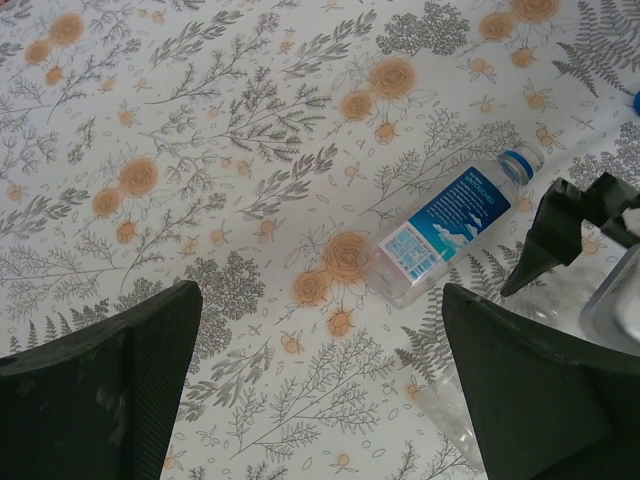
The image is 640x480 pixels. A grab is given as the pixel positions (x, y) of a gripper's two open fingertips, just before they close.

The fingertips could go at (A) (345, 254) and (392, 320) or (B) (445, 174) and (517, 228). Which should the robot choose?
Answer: B

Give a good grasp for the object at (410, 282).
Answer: [[419, 197], [480, 259]]

